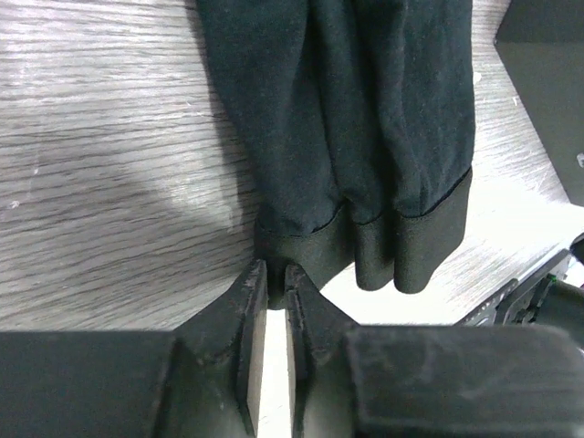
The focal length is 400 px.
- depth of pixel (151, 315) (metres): 0.13
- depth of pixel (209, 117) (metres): 0.12
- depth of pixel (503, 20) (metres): 0.22
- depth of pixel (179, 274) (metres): 0.13
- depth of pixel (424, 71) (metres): 0.13
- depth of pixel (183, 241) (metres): 0.13
